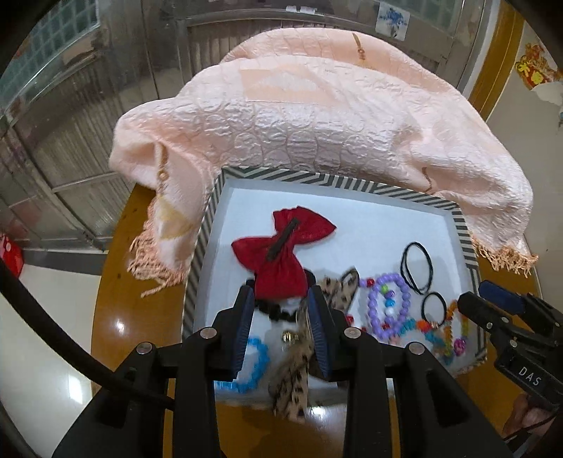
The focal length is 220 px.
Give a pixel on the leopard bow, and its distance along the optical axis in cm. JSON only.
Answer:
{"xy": [292, 384], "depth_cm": 13.3}

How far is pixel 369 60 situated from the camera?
276 mm

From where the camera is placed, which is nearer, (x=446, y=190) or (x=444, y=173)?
(x=444, y=173)

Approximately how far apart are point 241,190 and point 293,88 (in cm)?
13.3

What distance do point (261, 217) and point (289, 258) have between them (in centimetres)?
6.8

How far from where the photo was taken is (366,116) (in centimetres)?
19.6

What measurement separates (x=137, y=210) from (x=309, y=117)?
246 mm

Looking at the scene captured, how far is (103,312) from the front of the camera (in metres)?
0.175

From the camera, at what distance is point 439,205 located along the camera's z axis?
24.8 centimetres

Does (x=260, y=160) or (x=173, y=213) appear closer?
(x=173, y=213)

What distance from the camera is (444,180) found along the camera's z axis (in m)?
0.249

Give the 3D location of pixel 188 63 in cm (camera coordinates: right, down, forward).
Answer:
(-20.8, -38.4, 33.0)

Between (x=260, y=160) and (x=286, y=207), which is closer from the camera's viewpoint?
(x=260, y=160)

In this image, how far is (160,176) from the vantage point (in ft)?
0.560

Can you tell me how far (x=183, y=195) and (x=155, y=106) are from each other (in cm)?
11.3

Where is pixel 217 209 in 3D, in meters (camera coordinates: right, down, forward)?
(-0.069, -0.029, 0.222)

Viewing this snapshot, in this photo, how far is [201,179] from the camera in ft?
0.687

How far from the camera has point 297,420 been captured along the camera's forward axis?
11.1cm
